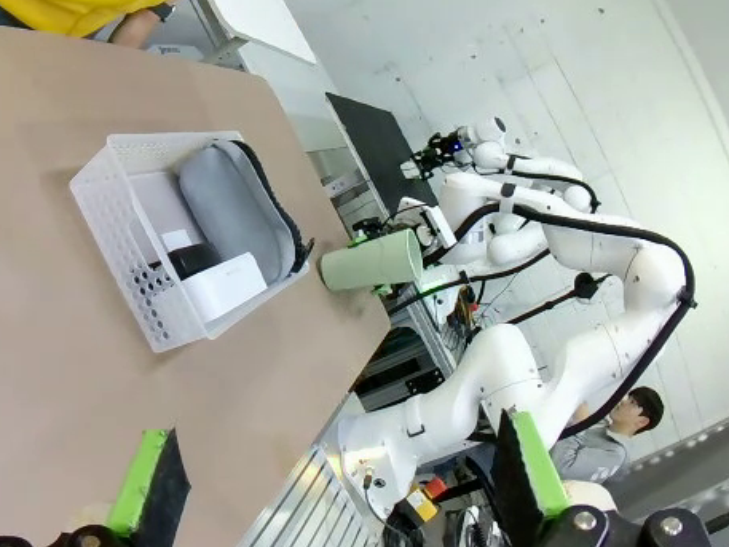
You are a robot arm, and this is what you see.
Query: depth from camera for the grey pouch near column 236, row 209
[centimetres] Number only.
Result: 70.1
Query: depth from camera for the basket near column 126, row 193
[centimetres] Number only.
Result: 51.4
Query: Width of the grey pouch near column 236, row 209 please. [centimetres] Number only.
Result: 9.7
